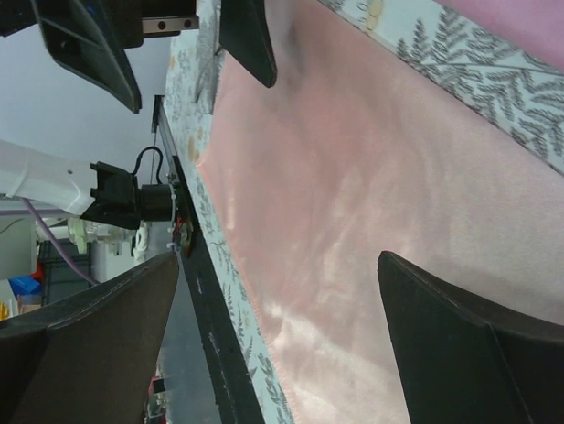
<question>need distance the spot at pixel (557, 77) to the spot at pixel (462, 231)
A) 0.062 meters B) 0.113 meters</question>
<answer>A) 0.062 meters</answer>
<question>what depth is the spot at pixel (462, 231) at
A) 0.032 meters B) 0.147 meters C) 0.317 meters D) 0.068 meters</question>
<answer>B) 0.147 meters</answer>
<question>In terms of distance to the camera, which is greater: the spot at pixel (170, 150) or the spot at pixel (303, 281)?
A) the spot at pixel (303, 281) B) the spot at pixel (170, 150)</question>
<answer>B) the spot at pixel (170, 150)</answer>
